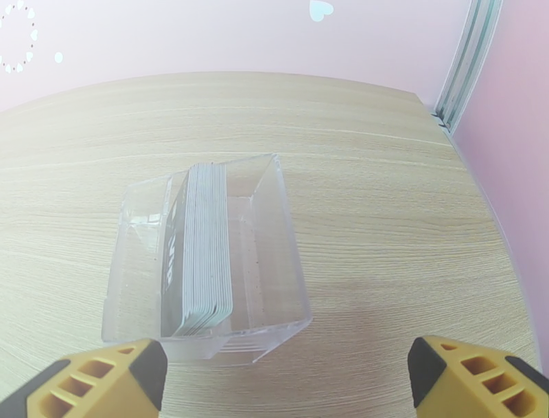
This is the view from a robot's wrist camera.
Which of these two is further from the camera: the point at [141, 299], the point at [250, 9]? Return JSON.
{"value": "point at [250, 9]"}
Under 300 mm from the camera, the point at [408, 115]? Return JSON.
{"value": false}
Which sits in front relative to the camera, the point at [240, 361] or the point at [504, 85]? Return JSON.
{"value": "point at [240, 361]"}
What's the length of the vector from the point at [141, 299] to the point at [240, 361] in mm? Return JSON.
{"value_mm": 77}
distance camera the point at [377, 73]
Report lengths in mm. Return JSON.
{"value_mm": 387}
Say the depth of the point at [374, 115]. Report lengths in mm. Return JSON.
{"value_mm": 339}
